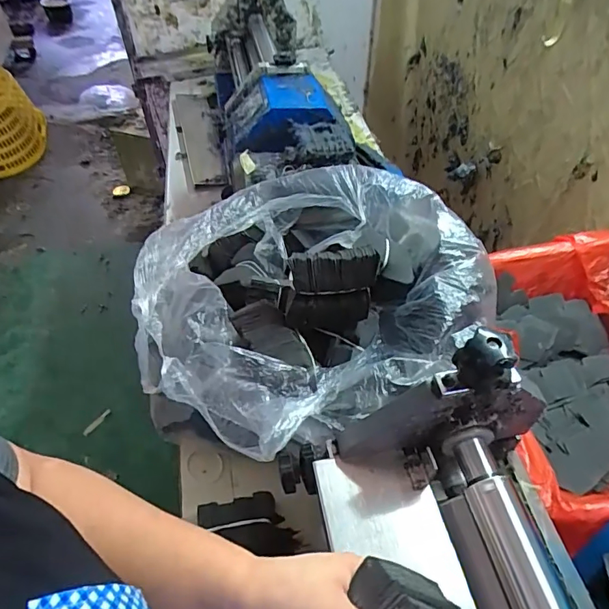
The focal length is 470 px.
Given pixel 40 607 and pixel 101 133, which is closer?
pixel 40 607

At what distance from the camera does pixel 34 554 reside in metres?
0.196

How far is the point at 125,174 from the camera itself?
1.825 m

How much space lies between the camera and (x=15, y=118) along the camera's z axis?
72.25 inches

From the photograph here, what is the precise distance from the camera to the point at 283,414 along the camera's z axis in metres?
0.449

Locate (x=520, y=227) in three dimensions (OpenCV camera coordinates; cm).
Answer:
(43.5, -15.5, 93.6)

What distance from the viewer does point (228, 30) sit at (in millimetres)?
1019

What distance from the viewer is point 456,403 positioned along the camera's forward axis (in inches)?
15.69

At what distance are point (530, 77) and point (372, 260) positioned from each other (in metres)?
0.573

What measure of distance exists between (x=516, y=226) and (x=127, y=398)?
1.182 m

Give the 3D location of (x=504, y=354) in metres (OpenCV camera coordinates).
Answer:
(0.151, 0.038, 0.351)

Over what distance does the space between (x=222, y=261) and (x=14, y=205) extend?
151.7 cm

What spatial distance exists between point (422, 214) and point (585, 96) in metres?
0.358

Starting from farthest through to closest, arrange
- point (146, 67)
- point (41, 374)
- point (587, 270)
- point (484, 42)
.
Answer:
point (41, 374), point (146, 67), point (484, 42), point (587, 270)

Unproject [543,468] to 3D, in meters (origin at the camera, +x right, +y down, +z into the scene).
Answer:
(0.264, 0.181, 0.515)

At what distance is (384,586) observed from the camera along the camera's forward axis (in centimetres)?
29.8

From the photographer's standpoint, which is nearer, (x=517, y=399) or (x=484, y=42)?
(x=517, y=399)

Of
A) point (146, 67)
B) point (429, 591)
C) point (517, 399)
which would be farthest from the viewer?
point (146, 67)

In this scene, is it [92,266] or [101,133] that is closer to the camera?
[92,266]

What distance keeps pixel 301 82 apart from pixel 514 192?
474 millimetres

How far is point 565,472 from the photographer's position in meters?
0.584

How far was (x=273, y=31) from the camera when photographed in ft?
3.505

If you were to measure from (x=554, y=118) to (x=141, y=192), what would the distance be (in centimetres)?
152.5
